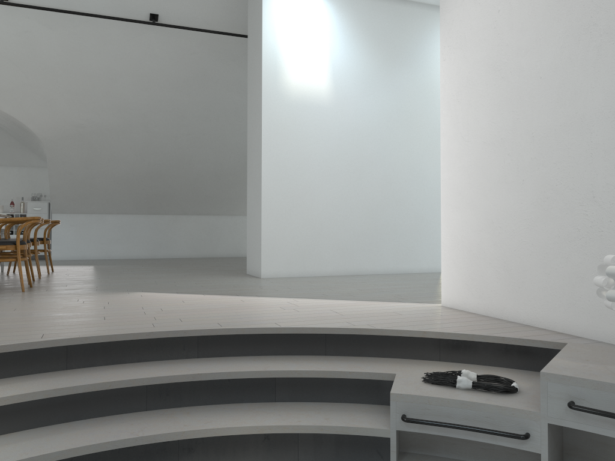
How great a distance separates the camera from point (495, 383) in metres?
2.69

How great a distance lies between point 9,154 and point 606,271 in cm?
1108

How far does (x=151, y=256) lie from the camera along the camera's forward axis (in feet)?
36.2

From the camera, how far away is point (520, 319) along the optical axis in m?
3.43

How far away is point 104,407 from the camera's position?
2.70m

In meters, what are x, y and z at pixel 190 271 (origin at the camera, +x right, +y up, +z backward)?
(-1.71, -0.82, -7.74)

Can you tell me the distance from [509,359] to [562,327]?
42 cm

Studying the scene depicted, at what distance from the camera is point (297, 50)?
686cm

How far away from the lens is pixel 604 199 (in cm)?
287

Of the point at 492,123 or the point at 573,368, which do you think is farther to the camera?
the point at 492,123

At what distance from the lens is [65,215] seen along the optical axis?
34.3ft

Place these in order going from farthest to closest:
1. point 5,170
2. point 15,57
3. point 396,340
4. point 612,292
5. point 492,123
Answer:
1. point 5,170
2. point 15,57
3. point 492,123
4. point 396,340
5. point 612,292

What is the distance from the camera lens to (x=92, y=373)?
2.86m

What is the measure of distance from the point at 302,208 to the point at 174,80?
11.1 ft

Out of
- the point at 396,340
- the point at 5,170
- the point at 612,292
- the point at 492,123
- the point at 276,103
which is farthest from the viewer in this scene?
the point at 5,170

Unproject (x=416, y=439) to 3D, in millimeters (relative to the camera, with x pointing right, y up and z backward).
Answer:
(548, -1132, -2674)

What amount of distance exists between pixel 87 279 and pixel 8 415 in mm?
4136

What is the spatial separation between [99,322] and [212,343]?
817 millimetres

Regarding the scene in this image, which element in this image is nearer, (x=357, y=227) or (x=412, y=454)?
(x=412, y=454)

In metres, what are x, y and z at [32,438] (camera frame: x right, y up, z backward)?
(-1.25, -1.02, -2.41)

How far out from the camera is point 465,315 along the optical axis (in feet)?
12.3

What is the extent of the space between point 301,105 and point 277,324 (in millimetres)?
4062
